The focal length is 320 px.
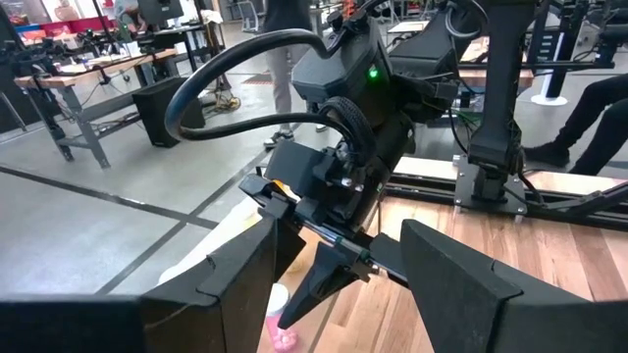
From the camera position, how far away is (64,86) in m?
2.70

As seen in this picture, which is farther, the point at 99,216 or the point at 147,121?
the point at 147,121

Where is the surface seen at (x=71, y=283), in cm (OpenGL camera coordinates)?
(-135.2, -58.0, -173.5)

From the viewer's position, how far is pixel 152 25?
333.8cm

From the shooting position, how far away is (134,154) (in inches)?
124.28

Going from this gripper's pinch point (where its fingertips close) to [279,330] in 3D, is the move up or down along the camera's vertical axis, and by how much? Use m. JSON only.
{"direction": "down", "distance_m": 0.122}

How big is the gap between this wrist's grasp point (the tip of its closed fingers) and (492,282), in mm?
52

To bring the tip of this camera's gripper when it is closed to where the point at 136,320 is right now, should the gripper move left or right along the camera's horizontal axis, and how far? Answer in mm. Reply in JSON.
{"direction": "left", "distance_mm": 30}

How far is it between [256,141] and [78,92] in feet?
5.75

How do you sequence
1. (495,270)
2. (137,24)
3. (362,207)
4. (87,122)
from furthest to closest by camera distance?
(137,24) → (87,122) → (362,207) → (495,270)

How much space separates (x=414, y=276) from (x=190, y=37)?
183.15 inches

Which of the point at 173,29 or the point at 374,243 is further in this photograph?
the point at 173,29

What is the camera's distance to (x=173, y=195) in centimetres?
243.1

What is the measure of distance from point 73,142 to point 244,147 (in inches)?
66.55

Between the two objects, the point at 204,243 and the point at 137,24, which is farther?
the point at 137,24

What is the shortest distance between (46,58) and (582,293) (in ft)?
13.03

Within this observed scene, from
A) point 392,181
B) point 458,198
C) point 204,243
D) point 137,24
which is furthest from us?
point 137,24

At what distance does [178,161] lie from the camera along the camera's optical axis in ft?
9.62

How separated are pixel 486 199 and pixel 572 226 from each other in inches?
5.72

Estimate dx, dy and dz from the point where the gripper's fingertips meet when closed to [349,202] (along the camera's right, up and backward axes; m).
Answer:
(0.016, 0.001, -0.140)

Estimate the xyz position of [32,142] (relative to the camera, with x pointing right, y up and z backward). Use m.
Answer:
(-3.365, 0.432, -3.735)

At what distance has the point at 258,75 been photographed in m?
5.06

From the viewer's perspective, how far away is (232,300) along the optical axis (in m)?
0.06

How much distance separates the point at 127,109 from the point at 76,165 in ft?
2.90

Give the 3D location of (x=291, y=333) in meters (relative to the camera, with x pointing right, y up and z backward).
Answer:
(-0.022, -0.142, -0.289)

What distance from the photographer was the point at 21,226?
2259 millimetres

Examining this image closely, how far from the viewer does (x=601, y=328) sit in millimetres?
40
